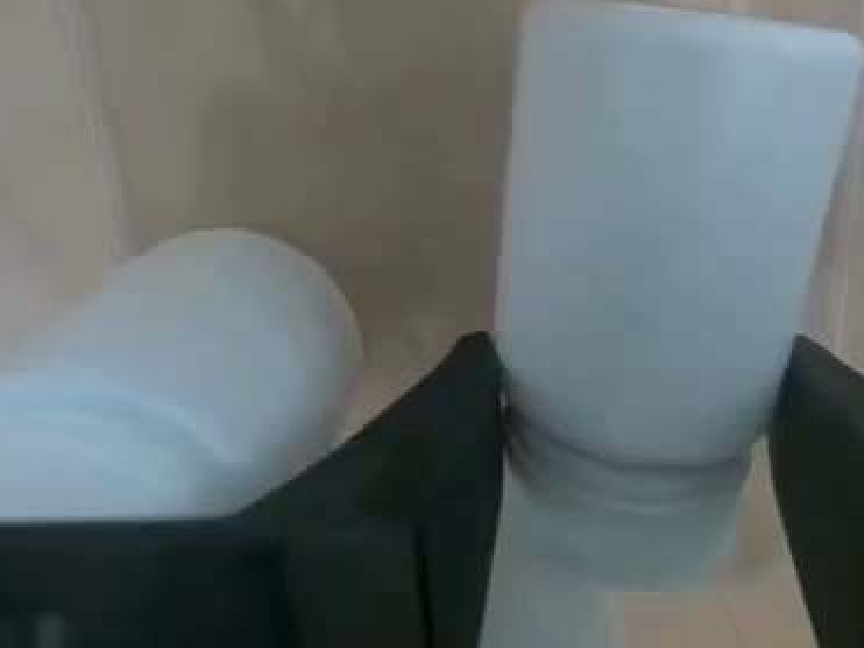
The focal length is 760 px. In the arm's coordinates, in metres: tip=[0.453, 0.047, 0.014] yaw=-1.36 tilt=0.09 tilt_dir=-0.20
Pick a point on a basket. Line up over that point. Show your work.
Basket: pixel (411, 127)
Where the gripper would land: (620, 390)
Gap right in the picture ≈ -0.030 m
Gap up in the picture ≈ 0.036 m
Picture right, in the arm's axes = (cos(yaw), sin(yaw)) = (cos(-1.36), sin(-1.36)) = (0.209, -0.978)
Picture up, in the arm's axes = (-sin(yaw), cos(yaw)) = (0.978, 0.209)
Move = gap right × picture right + gap up × picture up = -0.030 × (0.209, -0.978) + 0.036 × (0.978, 0.209) = (0.029, 0.037) m
Target = tip + move = (0.453, 0.047) + (0.029, 0.037) = (0.482, 0.084) m
Distance to move = √(0.029² + 0.037²) = 0.047 m
Lined up before moving (within 0.02 m)? 0.047 ≥ 0.02, so no
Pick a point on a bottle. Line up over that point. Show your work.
Bottle: pixel (671, 245)
Where the gripper would land: (620, 390)
Gap right in the picture ≈ 0.003 m
Gap up in the picture ≈ 0.027 m
Picture right, in the arm's axes = (cos(yaw), sin(yaw)) = (cos(-1.36), sin(-1.36)) = (0.209, -0.978)
Picture up, in the arm's axes = (-sin(yaw), cos(yaw)) = (0.978, 0.209)
Move = gap right × picture right + gap up × picture up = 0.003 × (0.209, -0.978) + 0.027 × (0.978, 0.209) = (0.027, 0.003) m
Target = tip + move = (0.453, 0.047) + (0.027, 0.003) = (0.480, 0.050) m
Distance to move = √(0.027² + 0.003²) = 0.027 m
Lined up before moving (within 0.02 m)? 0.027 ≥ 0.02, so no
